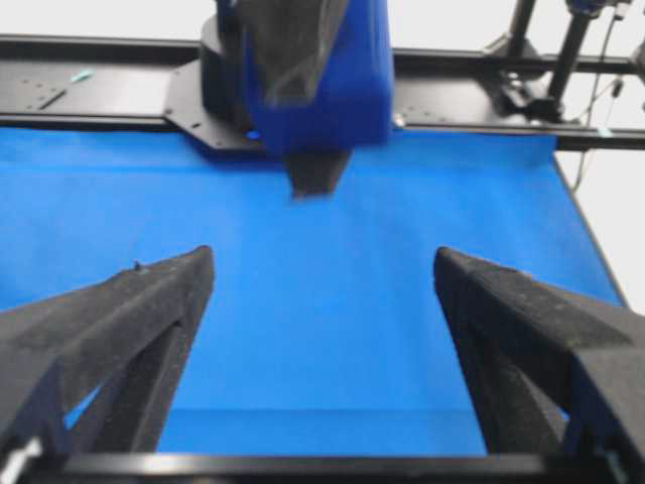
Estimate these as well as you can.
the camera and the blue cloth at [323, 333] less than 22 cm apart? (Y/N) N
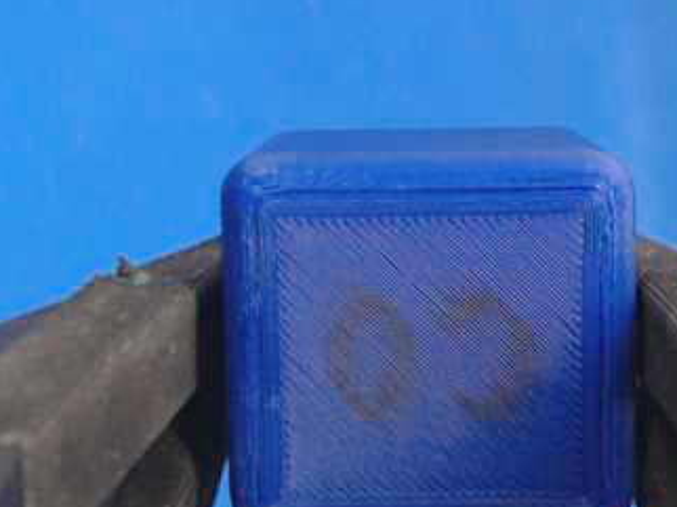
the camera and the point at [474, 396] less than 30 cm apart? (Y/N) Y
